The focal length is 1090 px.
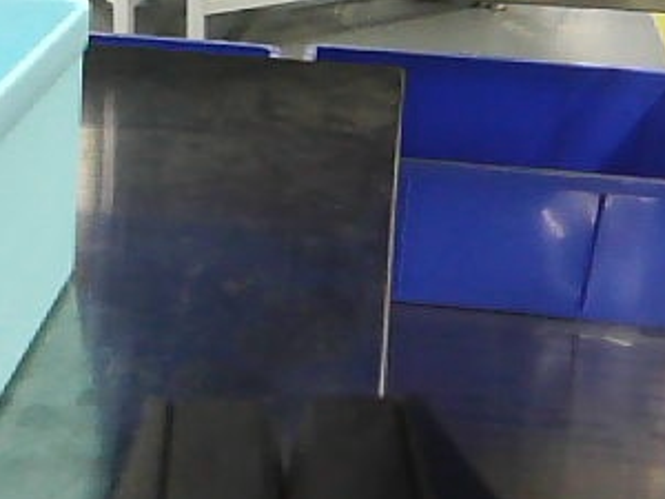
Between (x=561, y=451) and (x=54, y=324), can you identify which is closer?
(x=54, y=324)

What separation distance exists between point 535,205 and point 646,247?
0.13 metres

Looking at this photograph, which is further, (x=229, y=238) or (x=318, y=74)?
(x=318, y=74)

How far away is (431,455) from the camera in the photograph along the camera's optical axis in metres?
0.10

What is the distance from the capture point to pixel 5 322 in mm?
334

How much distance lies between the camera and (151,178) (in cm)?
48.7

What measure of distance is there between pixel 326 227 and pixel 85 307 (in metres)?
0.11

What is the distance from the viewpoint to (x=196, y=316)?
1.286 ft

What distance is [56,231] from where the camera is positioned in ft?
1.23

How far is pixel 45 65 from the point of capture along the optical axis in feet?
1.07

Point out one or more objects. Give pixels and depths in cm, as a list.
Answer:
- worktable (570, 444): 104.4 cm

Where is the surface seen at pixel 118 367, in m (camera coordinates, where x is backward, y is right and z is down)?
(-0.362, -0.071, 0.039)

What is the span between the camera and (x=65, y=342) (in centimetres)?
37.3

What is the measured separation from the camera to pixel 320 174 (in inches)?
19.70

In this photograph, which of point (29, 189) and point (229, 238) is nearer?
point (29, 189)

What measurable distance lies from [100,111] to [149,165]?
65 mm

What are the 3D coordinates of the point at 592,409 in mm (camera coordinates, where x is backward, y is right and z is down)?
(-1086, 250, 153)

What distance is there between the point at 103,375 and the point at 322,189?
162 millimetres
